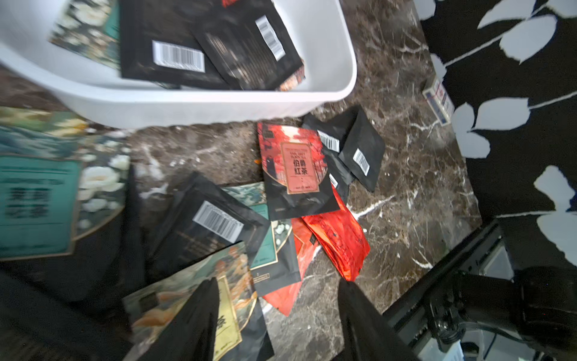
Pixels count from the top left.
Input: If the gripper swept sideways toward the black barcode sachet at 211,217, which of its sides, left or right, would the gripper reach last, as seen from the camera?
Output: left
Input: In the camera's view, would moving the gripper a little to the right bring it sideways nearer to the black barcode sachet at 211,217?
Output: no
